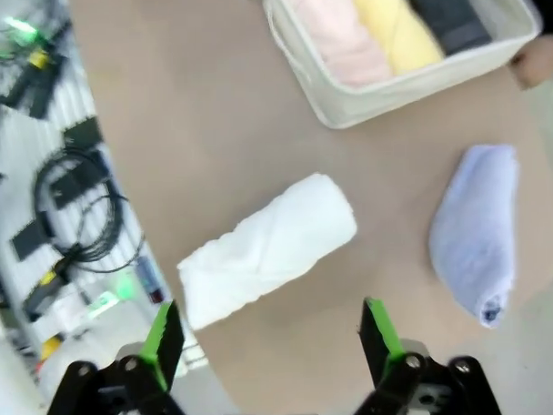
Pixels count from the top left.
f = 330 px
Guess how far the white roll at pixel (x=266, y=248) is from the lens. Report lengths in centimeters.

34.3cm

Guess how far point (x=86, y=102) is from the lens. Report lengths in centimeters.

57.2cm

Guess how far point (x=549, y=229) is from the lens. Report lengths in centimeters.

39.2cm

